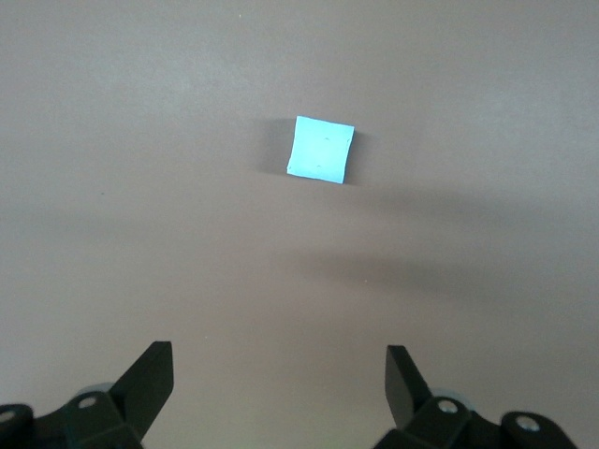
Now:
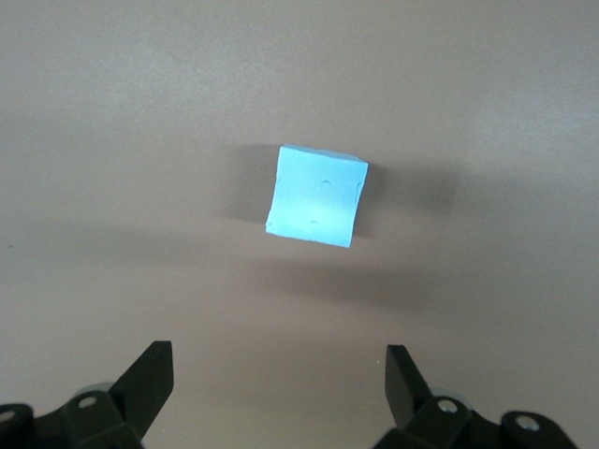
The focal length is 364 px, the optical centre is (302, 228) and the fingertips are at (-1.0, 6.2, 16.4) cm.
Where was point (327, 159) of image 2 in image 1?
[327, 123]
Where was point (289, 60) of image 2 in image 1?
[302, 60]
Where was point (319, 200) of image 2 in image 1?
[322, 151]
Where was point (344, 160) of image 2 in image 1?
[338, 124]
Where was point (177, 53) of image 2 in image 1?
[226, 56]
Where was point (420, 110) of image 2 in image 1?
[392, 94]
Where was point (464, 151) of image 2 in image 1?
[423, 122]
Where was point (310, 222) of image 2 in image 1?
[316, 166]
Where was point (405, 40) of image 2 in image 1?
[381, 46]
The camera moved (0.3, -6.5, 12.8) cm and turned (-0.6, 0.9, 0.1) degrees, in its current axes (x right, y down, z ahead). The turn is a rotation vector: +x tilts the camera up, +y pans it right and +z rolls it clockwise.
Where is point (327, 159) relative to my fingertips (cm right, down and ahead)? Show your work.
Match in image 1: (327, 123)
Lens distortion: small
Corrected for the turn = (327, 123) rotated by (0.6, -0.9, -0.1) degrees = (321, 119)
Shift in y = 119 - 159 = -40 px
Pixels from centre = 119 - 228 = -109 px
Depth = (focal length * move down - pixels from centre * move ahead) / shift = (364 * (-6.5) - (-109) * 12.8) / (-40) = (-2366 - (-1395.2)) / (-40) = -970.8 / (-40) = 24.3 cm
Right of the camera = (x - centre x) * depth / focal length = (327 - 302) * 24.3 / 364 = 1.7 cm
Down from the camera = (y - centre y) * depth / focal length = (159 - 228) * 24.3 / 364 = -4.6 cm
Offset = (right, down, depth) - fingertips = (1.7, -4.6, 24.3) - (-1.0, 6.2, 16.4) = (2.7, -10.8, 7.9) cm
If I closed now, would that point be between the fingertips? no
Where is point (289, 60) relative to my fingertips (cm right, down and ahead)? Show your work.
Match in image 1: (302, 60)
Lens distortion: small
Corrected for the turn = (302, 60) rotated by (0.6, -0.9, -0.1) degrees = (296, 55)
Shift in x = 296 - 289 = 7 px, too small to triangulate
Estimated depth ≈ 27.7 cm
Right of the camera = (x - centre x) * depth / focal length = (289 - 302) * 27.7 / 364 = -1.0 cm
Down from the camera = (y - centre y) * depth / focal length = (60 - 228) * 27.7 / 364 = -12.8 cm
Offset = (right, down, depth) - fingertips = (-1.0, -12.8, 27.7) - (-1.0, 6.2, 16.4) = (0.0, -19.0, 11.3) cm
If I closed now, would that point be between the fingertips? no
